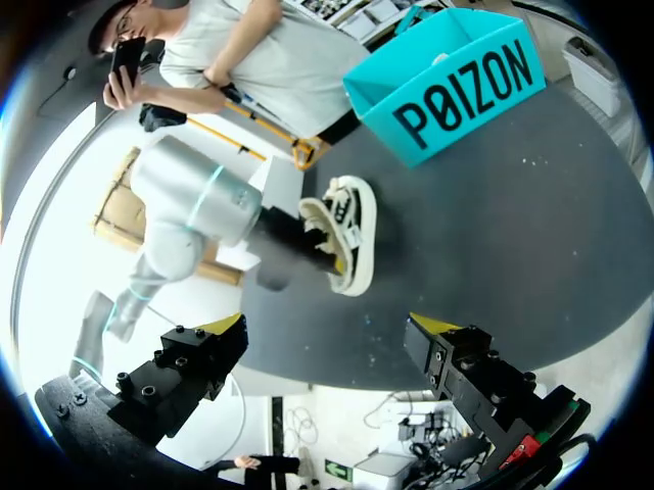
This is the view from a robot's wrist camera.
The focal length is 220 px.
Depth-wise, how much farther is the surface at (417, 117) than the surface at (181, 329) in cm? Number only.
22.2
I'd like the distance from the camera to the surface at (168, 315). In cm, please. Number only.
116.4
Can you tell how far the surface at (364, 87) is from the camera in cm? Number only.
47.3
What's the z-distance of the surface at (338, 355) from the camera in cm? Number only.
36.6
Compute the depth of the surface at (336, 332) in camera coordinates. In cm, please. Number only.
39.2
